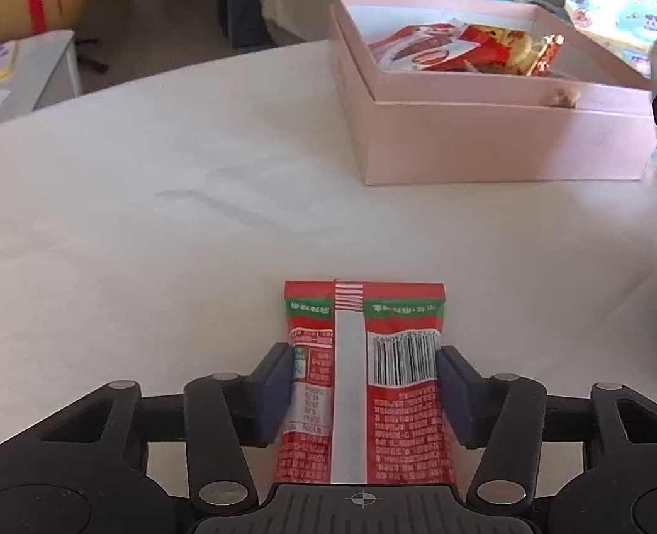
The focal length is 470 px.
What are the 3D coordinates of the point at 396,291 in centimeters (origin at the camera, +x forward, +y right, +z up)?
(18.0, 2.6, -1.0)

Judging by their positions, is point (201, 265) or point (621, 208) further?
point (621, 208)

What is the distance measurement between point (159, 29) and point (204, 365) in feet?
7.985

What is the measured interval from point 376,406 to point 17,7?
181.6 centimetres

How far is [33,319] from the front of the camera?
182 millimetres

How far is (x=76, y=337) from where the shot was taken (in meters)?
0.178

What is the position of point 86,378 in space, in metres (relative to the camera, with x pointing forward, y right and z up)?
(0.165, -0.096, -0.045)

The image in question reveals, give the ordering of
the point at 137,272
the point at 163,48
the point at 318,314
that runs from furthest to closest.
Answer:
the point at 163,48
the point at 137,272
the point at 318,314

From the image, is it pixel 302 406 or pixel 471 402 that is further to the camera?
pixel 302 406

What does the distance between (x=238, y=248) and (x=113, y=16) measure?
2.885 meters

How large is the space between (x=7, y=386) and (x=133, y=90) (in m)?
0.272

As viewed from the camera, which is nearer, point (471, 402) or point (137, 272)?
point (471, 402)

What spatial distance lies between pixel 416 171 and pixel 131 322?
0.166m

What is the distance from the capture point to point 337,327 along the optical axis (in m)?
0.167

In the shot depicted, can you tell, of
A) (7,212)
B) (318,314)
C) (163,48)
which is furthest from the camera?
(163,48)

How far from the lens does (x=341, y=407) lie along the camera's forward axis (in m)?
0.144

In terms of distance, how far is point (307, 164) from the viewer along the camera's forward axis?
0.886ft

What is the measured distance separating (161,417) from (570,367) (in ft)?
0.518

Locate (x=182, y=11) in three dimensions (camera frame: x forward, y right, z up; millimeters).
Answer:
(2316, -858, 1440)

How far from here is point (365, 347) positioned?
6.33 inches

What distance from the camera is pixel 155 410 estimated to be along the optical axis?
0.093m

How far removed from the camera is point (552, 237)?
230 millimetres

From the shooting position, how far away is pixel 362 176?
25.8 cm
